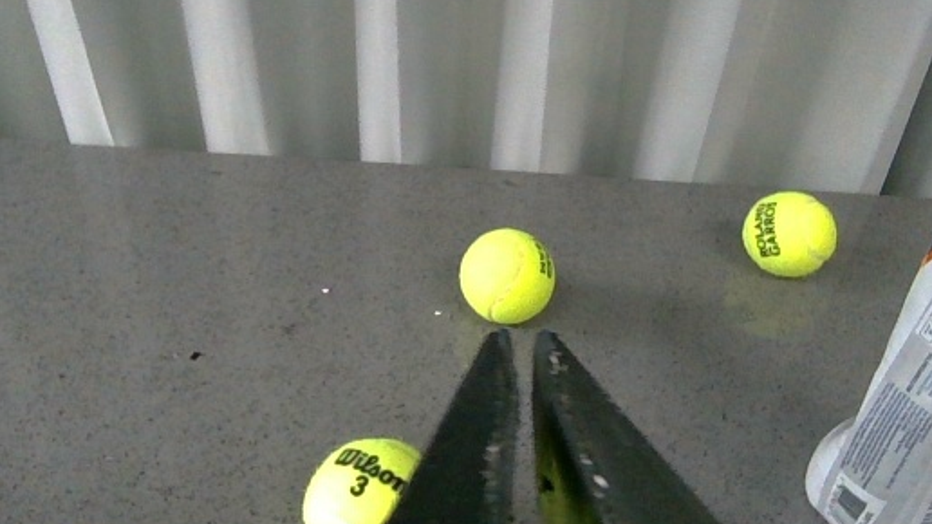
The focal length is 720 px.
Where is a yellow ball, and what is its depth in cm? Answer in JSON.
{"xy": [506, 268], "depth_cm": 49.3}
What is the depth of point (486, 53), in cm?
67.5
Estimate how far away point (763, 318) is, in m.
0.549
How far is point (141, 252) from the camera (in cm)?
58.2
